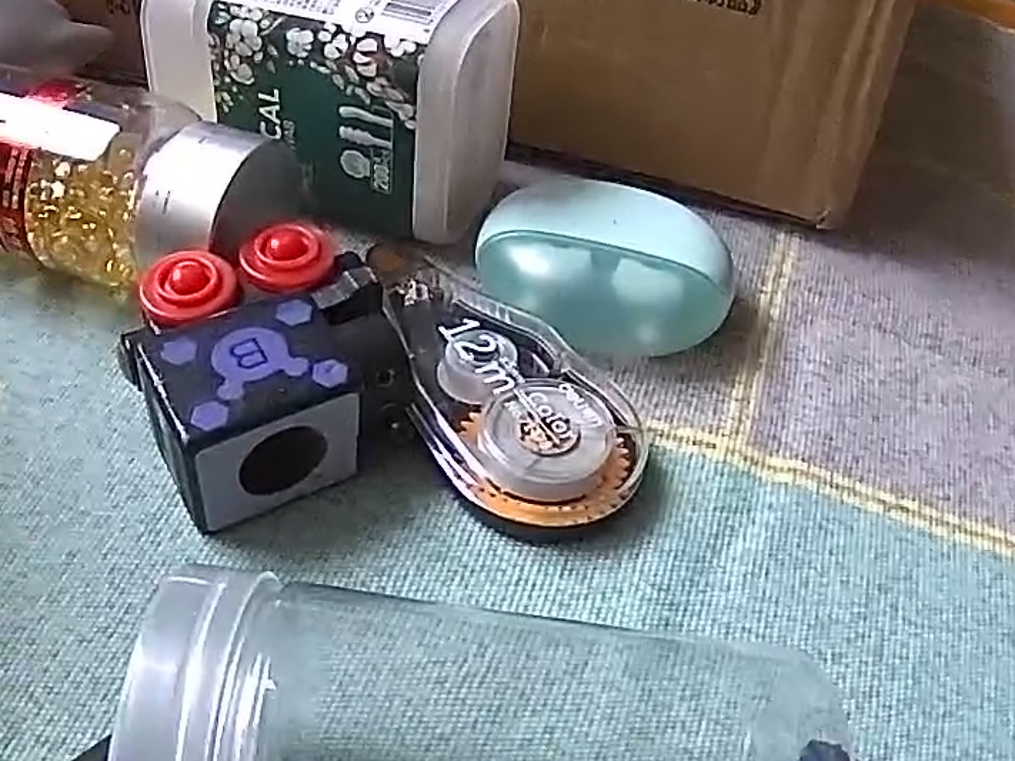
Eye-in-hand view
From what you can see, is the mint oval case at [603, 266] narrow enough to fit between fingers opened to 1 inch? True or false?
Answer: False
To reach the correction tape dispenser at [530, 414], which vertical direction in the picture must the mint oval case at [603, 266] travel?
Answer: Down
